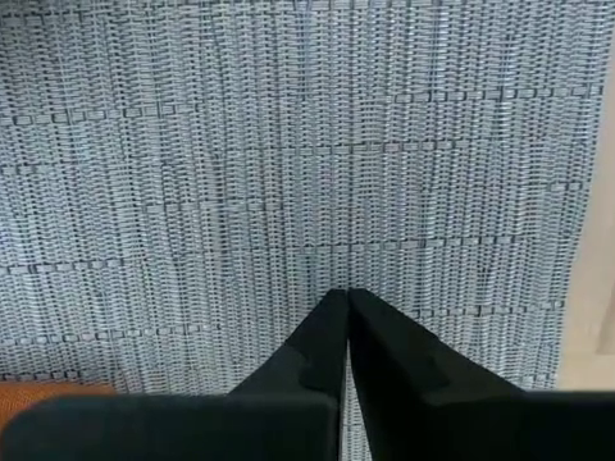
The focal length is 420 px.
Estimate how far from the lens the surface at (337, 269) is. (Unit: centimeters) 10.7 centimeters.
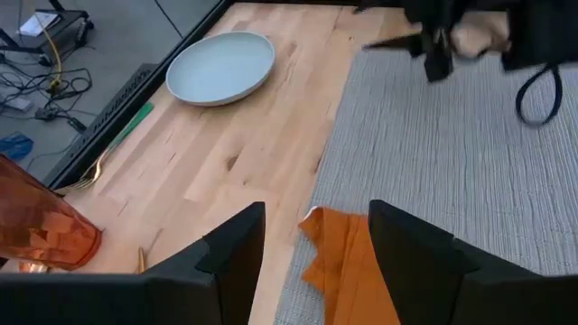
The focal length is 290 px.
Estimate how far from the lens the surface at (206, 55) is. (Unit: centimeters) 55.5 centimeters.
